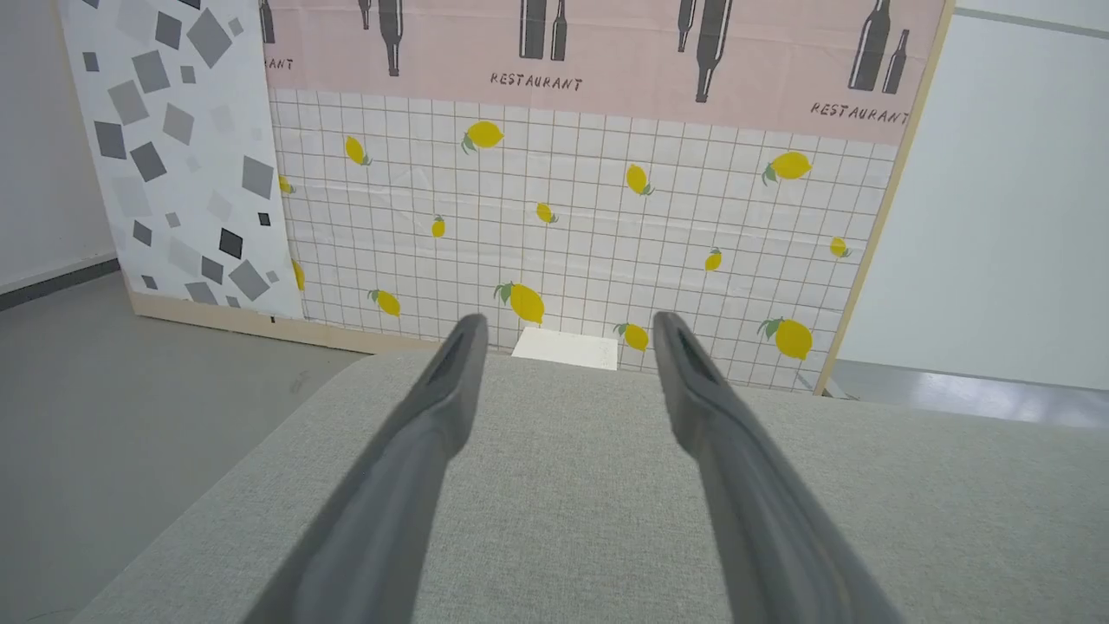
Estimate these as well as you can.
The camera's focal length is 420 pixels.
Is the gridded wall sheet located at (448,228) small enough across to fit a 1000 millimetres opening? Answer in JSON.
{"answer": true}

